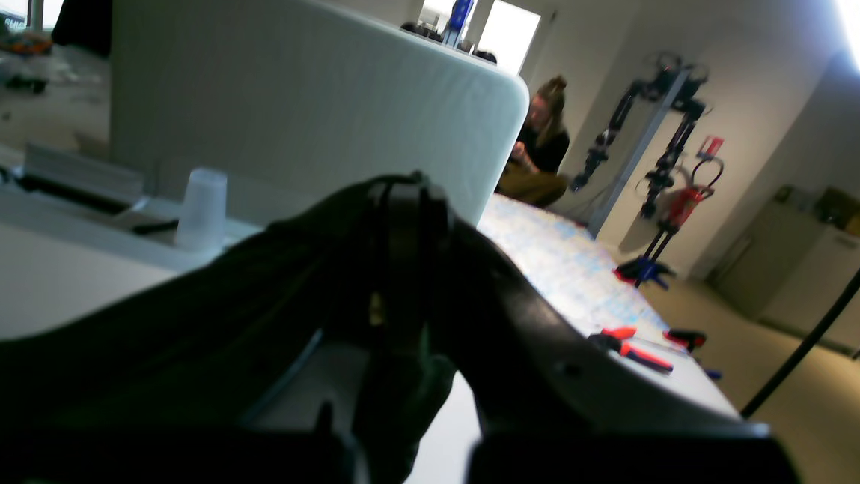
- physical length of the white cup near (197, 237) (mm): 144
